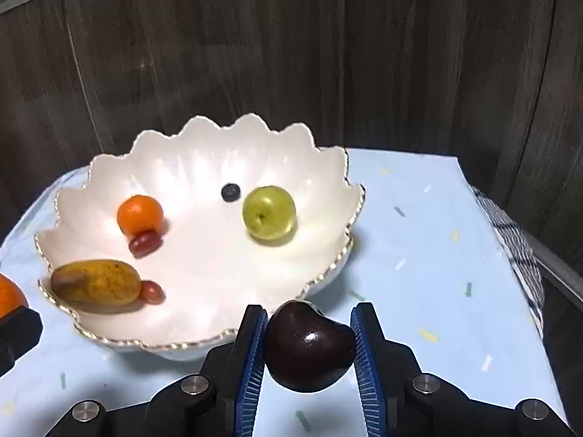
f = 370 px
### Give me the depth of the brownish-yellow fruit. (Unit: meters)
Looks like 0.234 metres.

### Out of the light blue cloth at x=422, y=272 and the blueberry, which one is the farther away?
The farther one is the blueberry.

### To pick up the dark purple plum, how wide is it across, in meters?
I'd say 0.028 metres.

